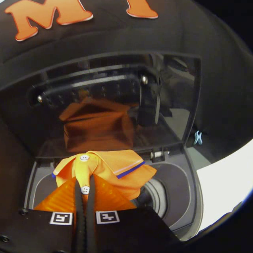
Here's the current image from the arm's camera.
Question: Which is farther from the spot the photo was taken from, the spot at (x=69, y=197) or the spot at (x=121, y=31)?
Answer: the spot at (x=121, y=31)

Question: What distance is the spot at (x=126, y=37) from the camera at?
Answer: 47.3 cm

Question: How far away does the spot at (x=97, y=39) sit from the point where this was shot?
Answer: 44.9 cm

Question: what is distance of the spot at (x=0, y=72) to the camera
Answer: 37.4 cm

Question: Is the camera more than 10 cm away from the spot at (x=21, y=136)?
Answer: yes

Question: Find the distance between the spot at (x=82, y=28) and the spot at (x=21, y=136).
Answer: 57.1 cm

